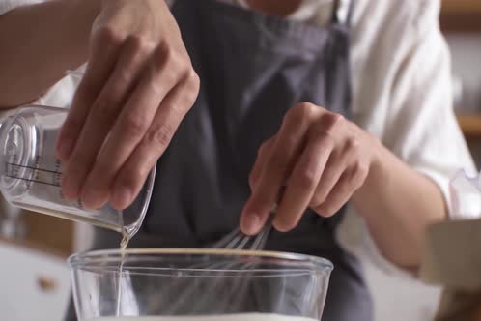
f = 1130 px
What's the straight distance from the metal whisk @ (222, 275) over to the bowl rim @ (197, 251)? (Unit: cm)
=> 5.6 centimeters
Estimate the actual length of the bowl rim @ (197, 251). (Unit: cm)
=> 19.5 centimeters
